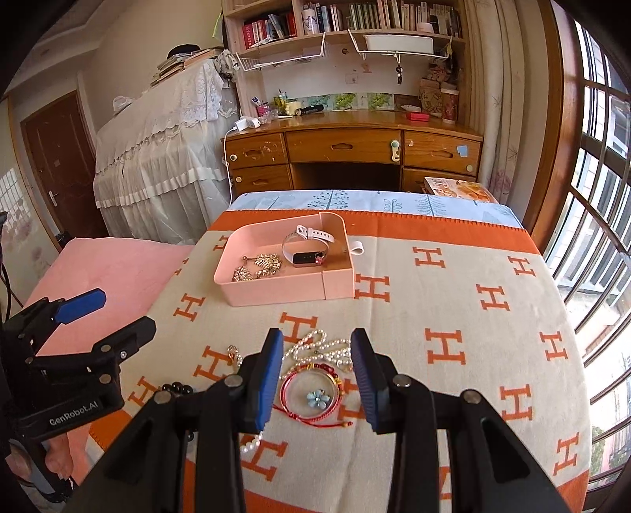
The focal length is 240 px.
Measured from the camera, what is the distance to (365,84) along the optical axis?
105.8 centimetres

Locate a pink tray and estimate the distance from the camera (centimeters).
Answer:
[276, 294], 29.5 centimeters

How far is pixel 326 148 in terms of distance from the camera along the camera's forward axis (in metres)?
0.921

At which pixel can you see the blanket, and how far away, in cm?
[446,343], 23.3 cm

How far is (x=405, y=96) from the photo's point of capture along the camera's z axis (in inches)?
40.82

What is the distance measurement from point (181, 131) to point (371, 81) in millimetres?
1086

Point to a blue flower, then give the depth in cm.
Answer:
[312, 397], 20.5 cm

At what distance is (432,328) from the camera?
0.251 meters

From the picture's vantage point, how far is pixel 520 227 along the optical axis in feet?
1.175

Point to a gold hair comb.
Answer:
(258, 266)

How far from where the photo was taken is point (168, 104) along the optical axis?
3.095ft

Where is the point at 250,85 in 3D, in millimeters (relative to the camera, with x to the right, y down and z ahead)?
(-378, -1069, 1045)

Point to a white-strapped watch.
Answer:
(308, 247)

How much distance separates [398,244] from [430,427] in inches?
13.12

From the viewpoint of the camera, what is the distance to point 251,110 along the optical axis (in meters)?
1.126

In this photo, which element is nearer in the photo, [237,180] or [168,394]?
[168,394]

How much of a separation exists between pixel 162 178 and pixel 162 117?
0.383m

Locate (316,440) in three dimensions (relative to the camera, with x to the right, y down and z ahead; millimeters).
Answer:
(0, 155, 183)

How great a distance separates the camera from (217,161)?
3.695 ft

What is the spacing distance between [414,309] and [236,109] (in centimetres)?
138.9

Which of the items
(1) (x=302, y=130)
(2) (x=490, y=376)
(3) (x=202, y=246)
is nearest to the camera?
(2) (x=490, y=376)

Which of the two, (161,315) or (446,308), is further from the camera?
(161,315)

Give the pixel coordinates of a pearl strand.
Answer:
(322, 349)
